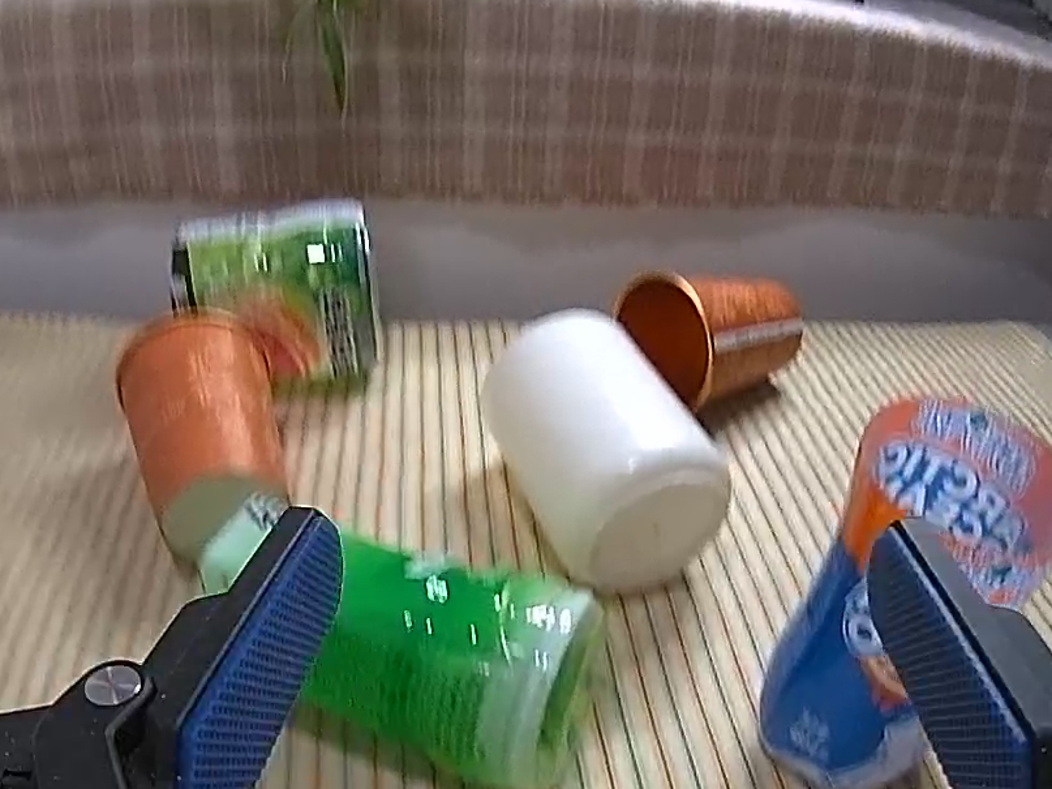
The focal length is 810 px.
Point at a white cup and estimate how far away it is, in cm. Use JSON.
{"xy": [608, 458], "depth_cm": 26.8}
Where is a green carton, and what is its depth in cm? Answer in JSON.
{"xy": [286, 288], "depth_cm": 33.9}
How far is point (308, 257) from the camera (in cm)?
34.4
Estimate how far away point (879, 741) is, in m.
0.197
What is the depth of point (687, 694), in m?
0.255
